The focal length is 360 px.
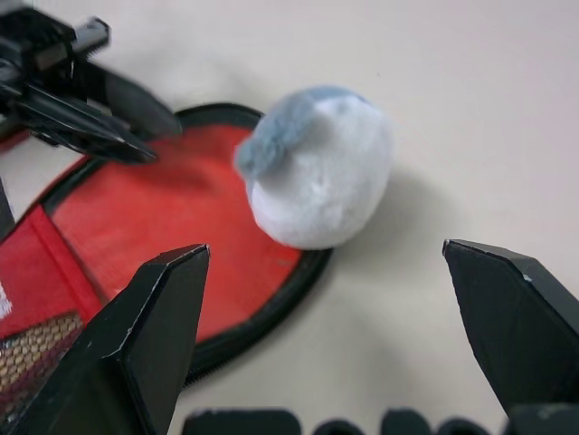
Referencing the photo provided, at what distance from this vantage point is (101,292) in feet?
0.666

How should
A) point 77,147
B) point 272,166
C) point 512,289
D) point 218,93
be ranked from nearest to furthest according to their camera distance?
point 512,289 < point 272,166 < point 77,147 < point 218,93

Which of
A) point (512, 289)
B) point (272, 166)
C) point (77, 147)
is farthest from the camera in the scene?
point (77, 147)

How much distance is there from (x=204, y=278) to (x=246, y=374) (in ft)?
0.327

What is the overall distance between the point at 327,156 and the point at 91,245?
160mm

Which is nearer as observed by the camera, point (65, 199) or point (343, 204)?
point (343, 204)

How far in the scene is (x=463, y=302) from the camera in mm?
91

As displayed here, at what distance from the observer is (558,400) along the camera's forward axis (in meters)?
0.061

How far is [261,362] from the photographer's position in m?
0.179

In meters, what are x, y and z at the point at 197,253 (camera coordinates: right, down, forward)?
(-0.023, 0.009, 0.093)

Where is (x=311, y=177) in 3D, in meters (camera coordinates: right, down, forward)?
(0.012, -0.018, 0.157)

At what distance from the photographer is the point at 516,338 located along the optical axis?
7.0 centimetres

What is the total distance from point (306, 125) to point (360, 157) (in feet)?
0.094

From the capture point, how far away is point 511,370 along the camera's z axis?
72 mm

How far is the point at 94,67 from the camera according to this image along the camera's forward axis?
22.7cm

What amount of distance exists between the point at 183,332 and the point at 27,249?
198 mm

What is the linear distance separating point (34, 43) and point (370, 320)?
0.236 meters

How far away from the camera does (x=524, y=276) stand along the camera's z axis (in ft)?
0.231

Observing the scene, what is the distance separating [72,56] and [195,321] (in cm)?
20.9

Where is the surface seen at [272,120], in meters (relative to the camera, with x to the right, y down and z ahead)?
(-0.006, -0.043, 0.156)

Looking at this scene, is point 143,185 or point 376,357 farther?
point 143,185

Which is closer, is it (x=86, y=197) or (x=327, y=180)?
(x=327, y=180)

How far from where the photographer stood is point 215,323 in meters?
0.185
